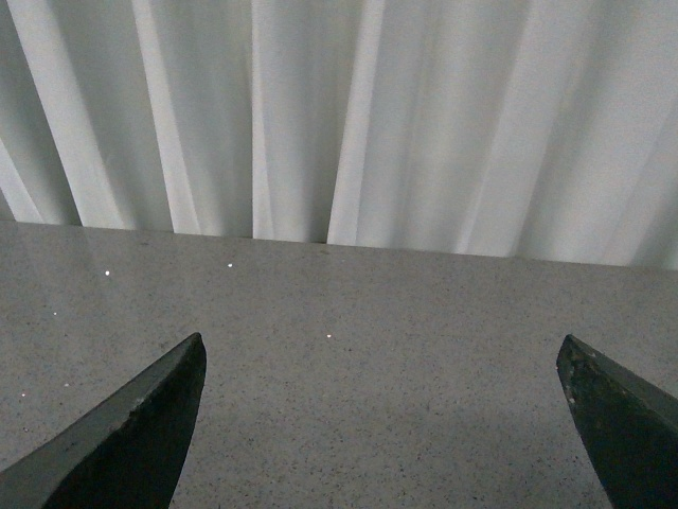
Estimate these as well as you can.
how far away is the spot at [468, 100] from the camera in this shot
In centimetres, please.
approximately 55 cm
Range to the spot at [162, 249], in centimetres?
approximately 64 cm
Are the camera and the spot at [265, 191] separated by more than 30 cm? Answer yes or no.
yes
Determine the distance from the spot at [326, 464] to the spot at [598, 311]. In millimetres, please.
approximately 414 mm
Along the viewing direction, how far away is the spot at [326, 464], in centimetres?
approximately 36 cm
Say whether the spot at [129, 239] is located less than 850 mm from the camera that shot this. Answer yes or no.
yes
